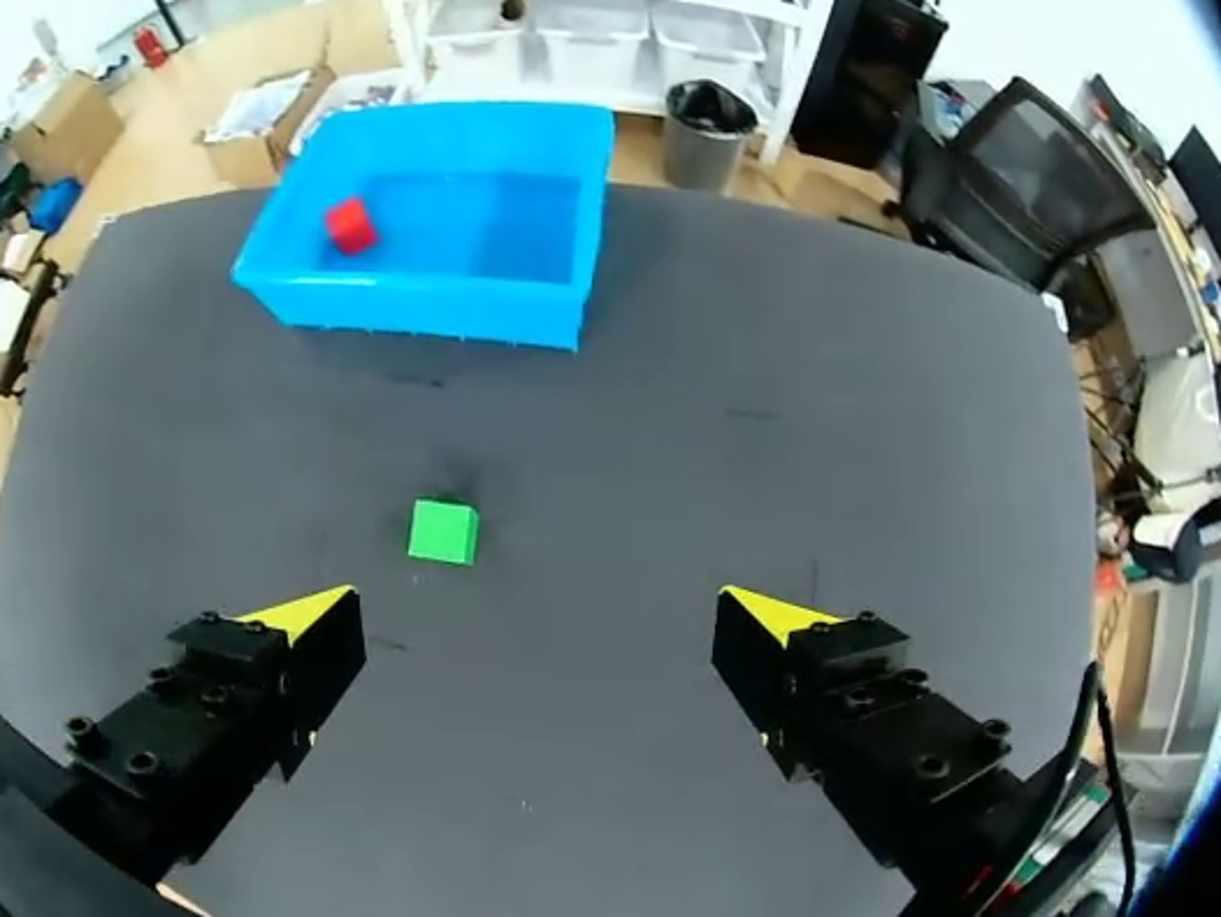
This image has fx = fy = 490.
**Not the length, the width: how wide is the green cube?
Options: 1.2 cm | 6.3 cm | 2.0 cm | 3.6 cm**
3.6 cm

